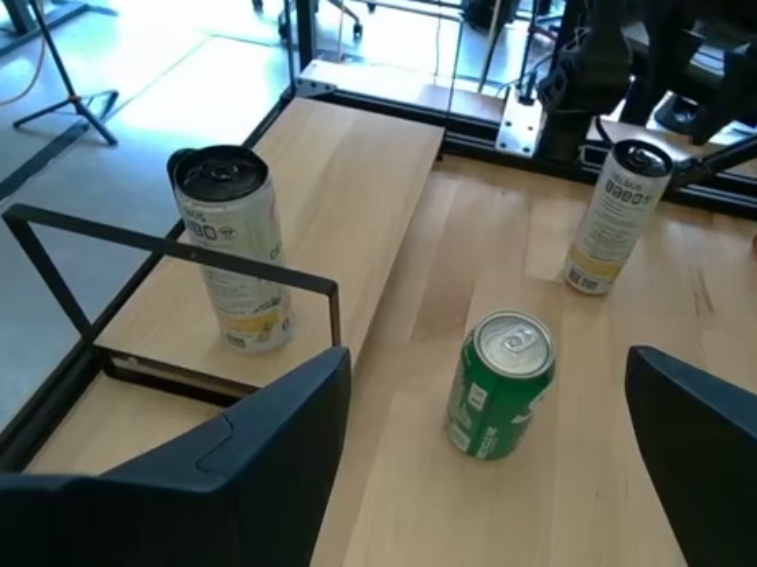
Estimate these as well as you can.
Suppose the white can at (635, 170) got nudged directly away from the green can at (503, 376). Would it move to the right or left in the image? right
From the camera, which is not to the right of the other, the white can at (635, 170) or the green can at (503, 376)? the green can
